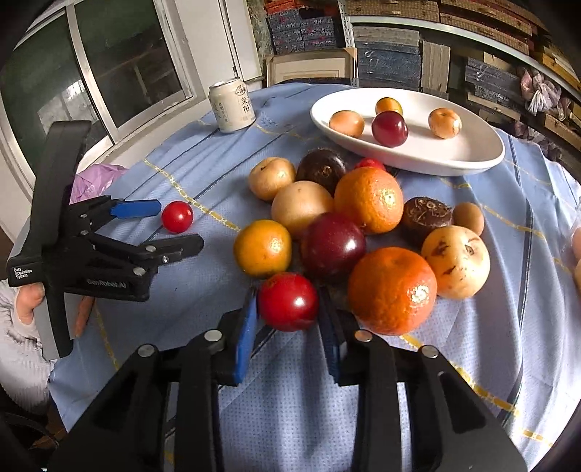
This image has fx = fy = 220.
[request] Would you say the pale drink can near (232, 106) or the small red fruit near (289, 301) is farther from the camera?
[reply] The pale drink can.
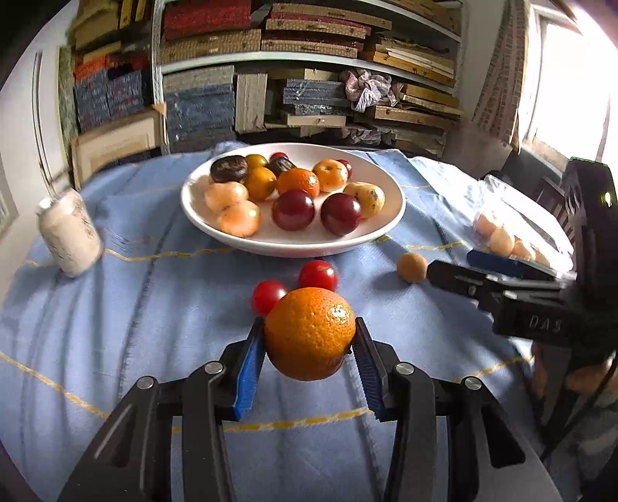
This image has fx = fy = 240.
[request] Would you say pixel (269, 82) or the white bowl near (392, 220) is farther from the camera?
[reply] Pixel (269, 82).
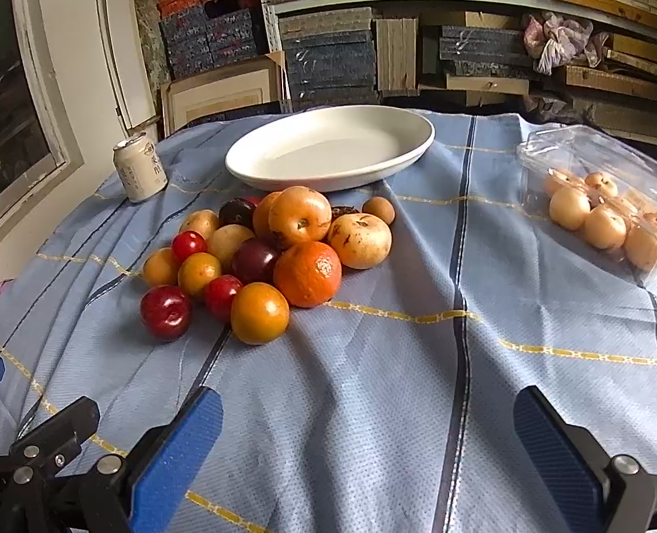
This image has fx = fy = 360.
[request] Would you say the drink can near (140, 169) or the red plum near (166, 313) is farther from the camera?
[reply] The drink can.
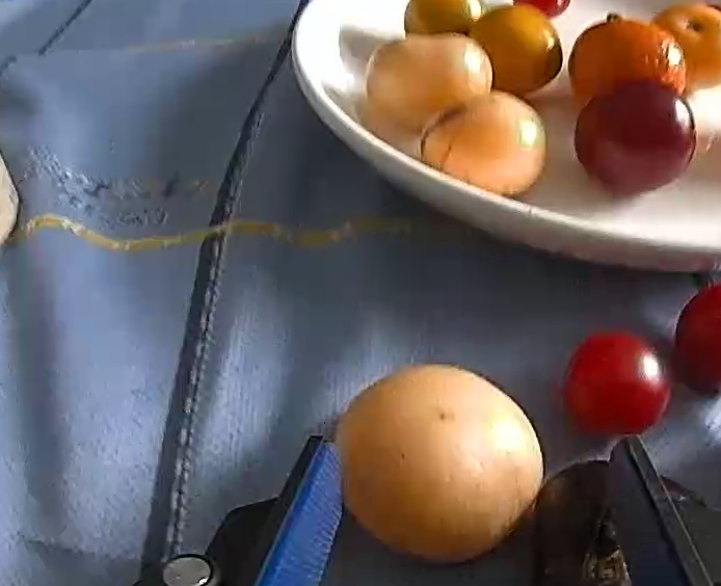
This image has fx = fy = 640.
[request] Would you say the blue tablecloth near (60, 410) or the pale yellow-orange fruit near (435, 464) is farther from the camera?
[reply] The blue tablecloth.
